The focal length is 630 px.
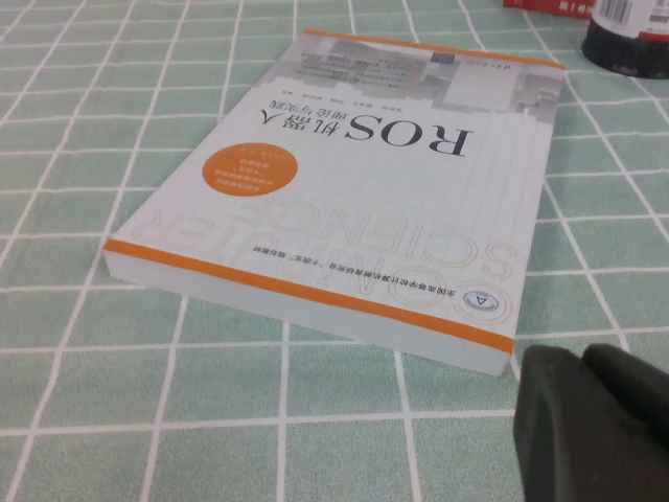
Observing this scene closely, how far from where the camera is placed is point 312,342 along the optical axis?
276 millimetres

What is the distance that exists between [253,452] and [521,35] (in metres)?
0.421

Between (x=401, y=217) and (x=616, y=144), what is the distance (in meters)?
0.164

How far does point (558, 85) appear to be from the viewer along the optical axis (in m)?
0.416

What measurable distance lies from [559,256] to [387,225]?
87 mm

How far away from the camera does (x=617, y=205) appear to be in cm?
34.4

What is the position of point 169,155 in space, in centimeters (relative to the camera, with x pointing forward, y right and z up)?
(39.2, -9.8, 6.4)

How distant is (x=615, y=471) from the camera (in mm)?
72

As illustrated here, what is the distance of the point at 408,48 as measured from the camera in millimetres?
458

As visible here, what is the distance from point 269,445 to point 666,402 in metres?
0.172

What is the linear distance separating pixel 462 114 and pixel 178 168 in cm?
17.4

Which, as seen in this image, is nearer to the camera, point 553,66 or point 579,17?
point 553,66

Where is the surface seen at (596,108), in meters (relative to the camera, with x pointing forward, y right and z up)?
(0.423, 0.177, 0.100)

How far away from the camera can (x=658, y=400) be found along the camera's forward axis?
0.298 feet

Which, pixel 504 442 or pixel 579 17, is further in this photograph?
pixel 579 17

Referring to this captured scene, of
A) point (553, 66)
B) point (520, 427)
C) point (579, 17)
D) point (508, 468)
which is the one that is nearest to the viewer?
point (520, 427)

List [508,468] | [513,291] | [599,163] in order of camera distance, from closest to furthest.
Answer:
[508,468] → [513,291] → [599,163]

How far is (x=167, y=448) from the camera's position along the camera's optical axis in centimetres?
23.9

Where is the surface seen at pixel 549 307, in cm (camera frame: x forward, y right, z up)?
(28.9, 10.0, -2.2)

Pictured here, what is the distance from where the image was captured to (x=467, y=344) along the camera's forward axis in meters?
0.254

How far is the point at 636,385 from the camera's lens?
0.096m

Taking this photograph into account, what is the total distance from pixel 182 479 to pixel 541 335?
0.524 ft

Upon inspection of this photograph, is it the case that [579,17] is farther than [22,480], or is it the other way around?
[579,17]
